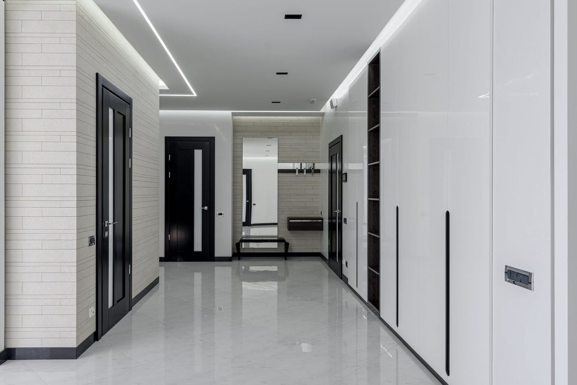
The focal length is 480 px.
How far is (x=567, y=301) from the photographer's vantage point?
212 cm

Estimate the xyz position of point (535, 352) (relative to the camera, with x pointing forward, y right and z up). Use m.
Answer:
(2.34, 1.17, -0.76)

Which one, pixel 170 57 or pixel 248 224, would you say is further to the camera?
pixel 248 224

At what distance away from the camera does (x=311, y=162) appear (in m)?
10.5

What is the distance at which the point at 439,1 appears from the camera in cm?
358

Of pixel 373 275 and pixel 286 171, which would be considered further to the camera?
pixel 286 171

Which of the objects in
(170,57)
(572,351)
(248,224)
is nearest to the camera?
(572,351)

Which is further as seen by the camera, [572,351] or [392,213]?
[392,213]

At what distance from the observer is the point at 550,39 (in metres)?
2.23

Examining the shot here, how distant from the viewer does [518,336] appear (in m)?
2.49

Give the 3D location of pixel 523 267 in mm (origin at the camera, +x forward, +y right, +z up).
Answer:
(2455, 1166, -374)

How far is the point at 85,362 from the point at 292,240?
6.76 meters

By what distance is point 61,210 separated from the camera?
12.8 feet

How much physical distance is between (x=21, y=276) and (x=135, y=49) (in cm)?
291

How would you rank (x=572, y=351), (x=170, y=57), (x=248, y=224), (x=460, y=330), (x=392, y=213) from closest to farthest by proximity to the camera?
(x=572, y=351), (x=460, y=330), (x=392, y=213), (x=170, y=57), (x=248, y=224)

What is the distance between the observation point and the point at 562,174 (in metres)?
2.16

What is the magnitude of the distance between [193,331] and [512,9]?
12.9ft

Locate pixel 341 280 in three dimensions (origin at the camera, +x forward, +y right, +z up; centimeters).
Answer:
(773, 85, -142)

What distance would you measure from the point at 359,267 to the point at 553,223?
4249 millimetres

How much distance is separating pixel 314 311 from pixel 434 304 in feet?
7.55

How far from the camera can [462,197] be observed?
10.4 ft

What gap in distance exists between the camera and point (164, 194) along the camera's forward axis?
9.57 m

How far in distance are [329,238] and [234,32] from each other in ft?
17.5
